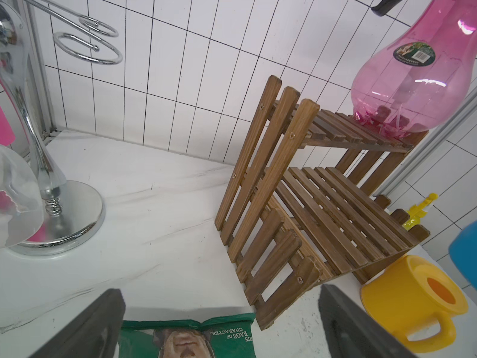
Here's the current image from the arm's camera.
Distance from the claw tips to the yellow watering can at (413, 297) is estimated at 416 millimeters.
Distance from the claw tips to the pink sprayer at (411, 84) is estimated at 374 millimeters.
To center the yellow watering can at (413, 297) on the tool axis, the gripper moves 324 millimeters to the right and 217 millimeters down.
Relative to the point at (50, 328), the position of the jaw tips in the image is higher.
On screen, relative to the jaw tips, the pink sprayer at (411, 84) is higher.
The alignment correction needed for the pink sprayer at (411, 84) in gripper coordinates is 275 millimeters to the right and 74 millimeters up.
